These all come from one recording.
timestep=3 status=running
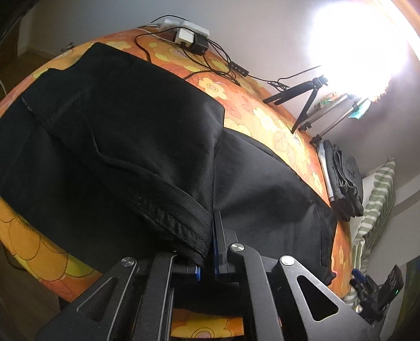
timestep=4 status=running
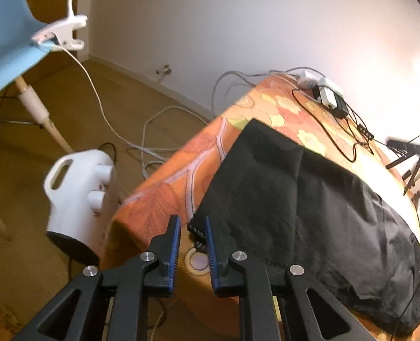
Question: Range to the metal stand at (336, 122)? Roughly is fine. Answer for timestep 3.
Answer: 41 centimetres

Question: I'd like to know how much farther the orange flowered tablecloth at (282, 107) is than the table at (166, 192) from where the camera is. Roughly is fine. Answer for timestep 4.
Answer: 18 centimetres

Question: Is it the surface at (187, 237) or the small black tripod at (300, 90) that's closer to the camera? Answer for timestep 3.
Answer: The surface at (187, 237)

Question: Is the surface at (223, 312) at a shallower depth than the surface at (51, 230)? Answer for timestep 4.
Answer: Yep

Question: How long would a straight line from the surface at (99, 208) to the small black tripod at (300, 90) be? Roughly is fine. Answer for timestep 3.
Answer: 49 centimetres

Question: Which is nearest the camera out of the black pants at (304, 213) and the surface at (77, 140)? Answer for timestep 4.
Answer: The black pants at (304, 213)

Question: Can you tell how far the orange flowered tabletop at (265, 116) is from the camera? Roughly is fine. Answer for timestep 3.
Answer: 36 centimetres

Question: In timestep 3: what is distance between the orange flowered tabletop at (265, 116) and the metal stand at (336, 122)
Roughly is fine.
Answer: 32 centimetres

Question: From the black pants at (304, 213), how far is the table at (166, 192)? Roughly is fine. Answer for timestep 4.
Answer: 14 centimetres

